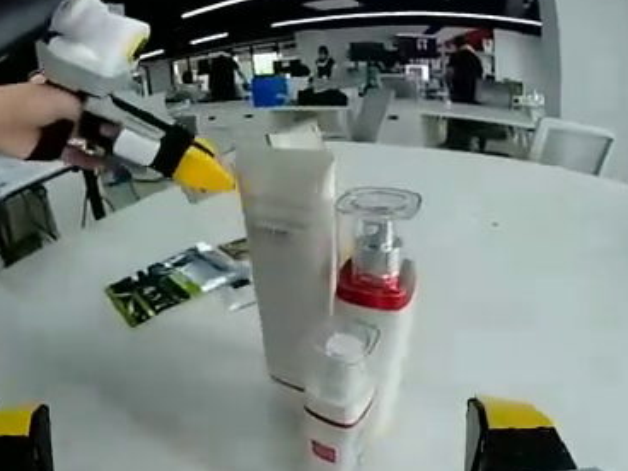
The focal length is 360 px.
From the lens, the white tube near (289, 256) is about 19 cm away.
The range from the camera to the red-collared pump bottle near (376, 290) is 17 cm.
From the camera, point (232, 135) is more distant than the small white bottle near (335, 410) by 274 cm.
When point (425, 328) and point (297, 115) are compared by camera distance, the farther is point (297, 115).
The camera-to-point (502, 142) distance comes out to 295 cm.
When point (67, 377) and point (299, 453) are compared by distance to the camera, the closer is point (299, 453).
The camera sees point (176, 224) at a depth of 60 cm.
